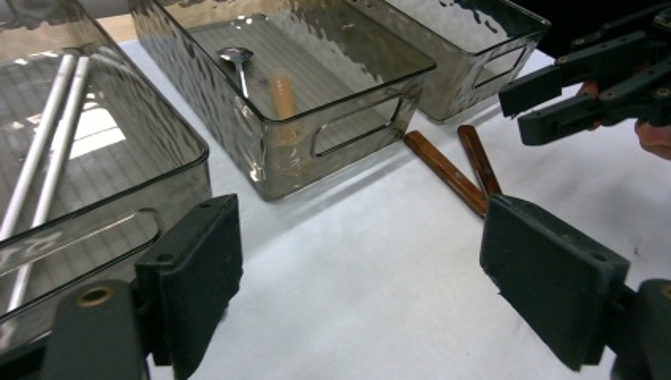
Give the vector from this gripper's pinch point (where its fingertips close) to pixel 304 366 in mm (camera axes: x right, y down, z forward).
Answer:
(-26, 88, 72)

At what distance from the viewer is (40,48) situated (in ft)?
1.007

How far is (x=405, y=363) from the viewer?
7.67 inches

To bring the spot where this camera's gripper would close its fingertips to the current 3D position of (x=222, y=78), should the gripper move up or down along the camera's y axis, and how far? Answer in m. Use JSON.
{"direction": "up", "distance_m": 0.078}

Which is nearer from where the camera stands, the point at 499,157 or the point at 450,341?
the point at 450,341

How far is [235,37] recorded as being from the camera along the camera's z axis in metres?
0.382

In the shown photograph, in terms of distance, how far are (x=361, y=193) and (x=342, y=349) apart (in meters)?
0.117

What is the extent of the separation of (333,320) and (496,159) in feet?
0.728

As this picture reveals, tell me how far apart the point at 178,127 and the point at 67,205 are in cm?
10.1

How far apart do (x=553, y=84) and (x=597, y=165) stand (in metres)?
0.156

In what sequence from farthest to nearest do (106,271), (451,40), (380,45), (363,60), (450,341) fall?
(451,40)
(363,60)
(380,45)
(450,341)
(106,271)

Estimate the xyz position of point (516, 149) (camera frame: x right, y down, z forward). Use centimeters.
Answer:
(17.9, -4.0, 33.9)

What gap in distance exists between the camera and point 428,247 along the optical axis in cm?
24.8

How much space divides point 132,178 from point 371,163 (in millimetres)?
181

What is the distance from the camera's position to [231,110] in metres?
0.225

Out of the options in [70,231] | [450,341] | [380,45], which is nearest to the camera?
[70,231]

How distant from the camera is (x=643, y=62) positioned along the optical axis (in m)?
0.225

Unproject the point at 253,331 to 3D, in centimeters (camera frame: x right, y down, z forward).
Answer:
(-4.6, 7.9, 19.3)

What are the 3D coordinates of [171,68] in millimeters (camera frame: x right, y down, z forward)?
(-141, -105, 295)

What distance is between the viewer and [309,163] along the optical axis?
0.243m

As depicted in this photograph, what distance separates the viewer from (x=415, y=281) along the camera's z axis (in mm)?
229

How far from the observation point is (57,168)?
0.767 ft

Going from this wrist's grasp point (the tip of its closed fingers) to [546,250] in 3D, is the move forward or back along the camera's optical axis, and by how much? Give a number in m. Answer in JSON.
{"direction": "back", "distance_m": 0.038}

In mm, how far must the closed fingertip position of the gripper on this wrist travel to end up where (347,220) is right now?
138

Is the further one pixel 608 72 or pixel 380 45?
pixel 380 45

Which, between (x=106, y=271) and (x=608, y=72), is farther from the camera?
(x=608, y=72)

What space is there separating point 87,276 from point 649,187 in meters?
0.465
